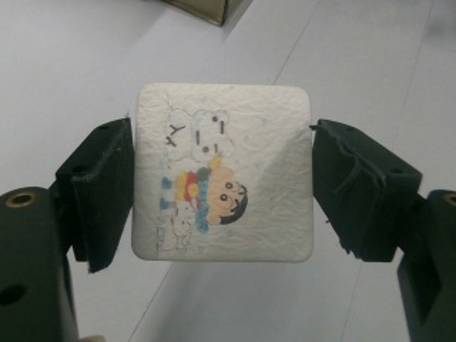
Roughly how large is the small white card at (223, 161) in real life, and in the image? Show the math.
Actual size ≈ 5.3 cm
Edges: (222, 260), (224, 85)
Size in pixels = sqrt((224 - 222)^2 + (260 - 85)^2) = 175 px
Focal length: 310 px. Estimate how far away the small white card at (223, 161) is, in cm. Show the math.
Distance from the camera = focal length * actual size / size in pixels = 310 * 5.3 / 175 = 9.4 cm
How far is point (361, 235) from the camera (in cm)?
7.6
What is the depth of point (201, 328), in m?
0.15
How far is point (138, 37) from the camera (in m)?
0.25
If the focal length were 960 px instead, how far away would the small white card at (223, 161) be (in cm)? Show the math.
Distance from the camera = focal length * actual size / size in pixels = 960 * 5.3 / 175 = 29.1 cm
